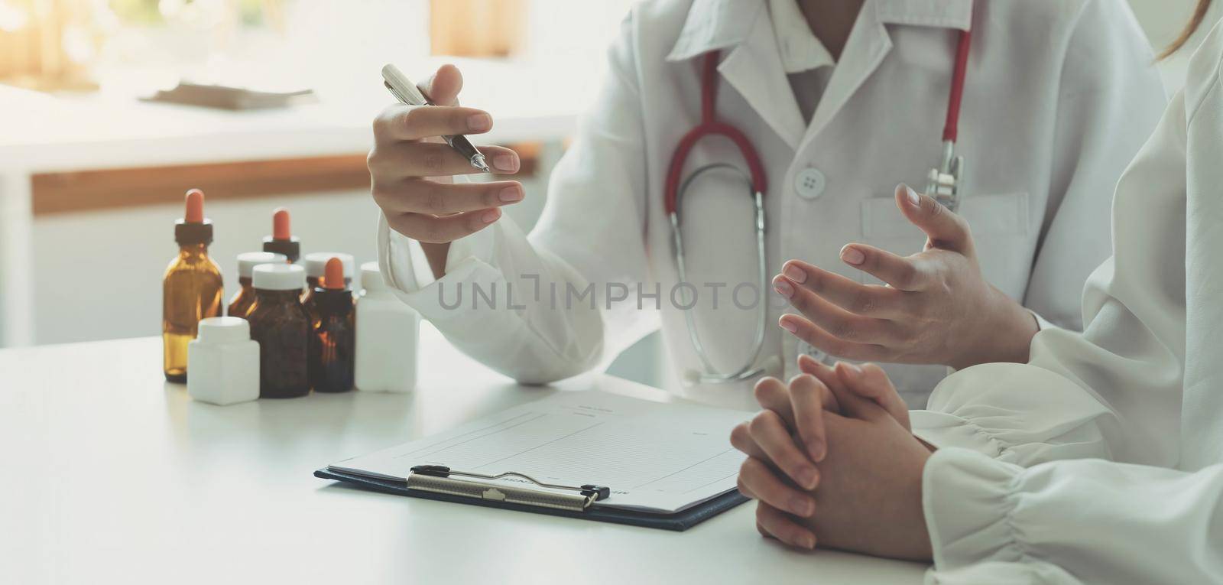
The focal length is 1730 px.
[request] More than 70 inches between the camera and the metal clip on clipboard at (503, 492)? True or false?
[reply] false
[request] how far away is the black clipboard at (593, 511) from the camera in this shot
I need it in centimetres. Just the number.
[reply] 101.6
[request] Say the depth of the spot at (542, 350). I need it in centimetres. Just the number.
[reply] 137.1
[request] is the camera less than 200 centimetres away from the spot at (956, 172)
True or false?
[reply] true
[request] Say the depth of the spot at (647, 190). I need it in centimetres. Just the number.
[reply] 152.5
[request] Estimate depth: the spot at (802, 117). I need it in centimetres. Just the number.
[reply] 145.0
